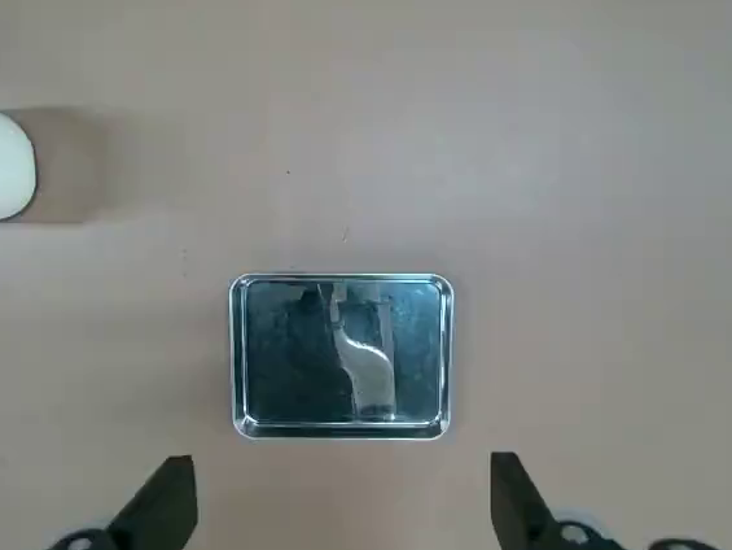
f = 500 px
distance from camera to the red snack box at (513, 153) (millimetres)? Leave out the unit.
not in frame
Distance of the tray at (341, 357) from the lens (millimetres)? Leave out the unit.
615
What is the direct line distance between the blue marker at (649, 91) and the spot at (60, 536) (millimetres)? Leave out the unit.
not found
